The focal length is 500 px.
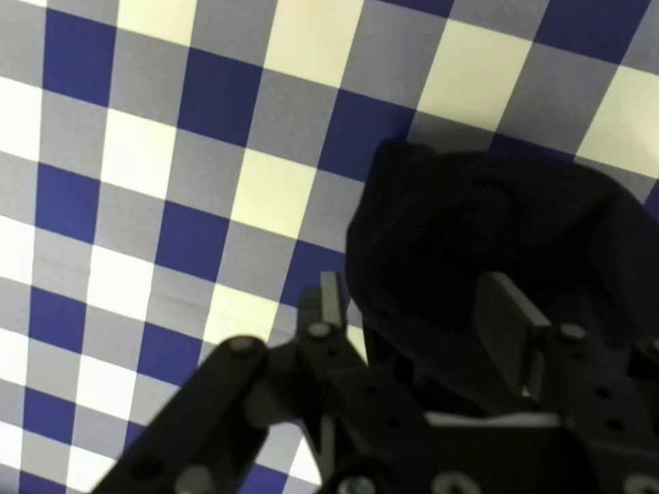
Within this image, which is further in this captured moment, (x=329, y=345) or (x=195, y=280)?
(x=195, y=280)

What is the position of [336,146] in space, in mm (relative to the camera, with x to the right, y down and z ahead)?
(4, -54, 269)

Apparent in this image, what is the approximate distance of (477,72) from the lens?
0.809 feet

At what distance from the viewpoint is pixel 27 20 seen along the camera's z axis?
268 mm

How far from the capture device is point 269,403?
114 mm

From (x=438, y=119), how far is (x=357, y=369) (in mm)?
185

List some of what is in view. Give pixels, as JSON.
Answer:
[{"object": "cloth", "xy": [537, 205]}]

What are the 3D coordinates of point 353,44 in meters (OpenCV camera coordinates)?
(0.012, -0.100, 0.250)

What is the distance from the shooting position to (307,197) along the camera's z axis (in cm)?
28.2

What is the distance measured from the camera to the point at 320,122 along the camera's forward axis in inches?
10.46

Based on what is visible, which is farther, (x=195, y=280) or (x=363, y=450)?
(x=195, y=280)

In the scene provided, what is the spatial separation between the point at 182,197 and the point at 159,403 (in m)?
0.158

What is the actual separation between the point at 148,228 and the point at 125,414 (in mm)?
152

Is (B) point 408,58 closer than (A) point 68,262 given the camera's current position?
Yes

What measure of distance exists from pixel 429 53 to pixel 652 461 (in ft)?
0.691

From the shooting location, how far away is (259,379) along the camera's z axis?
110 mm

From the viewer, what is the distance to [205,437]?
0.289 feet

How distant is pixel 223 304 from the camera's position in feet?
1.037
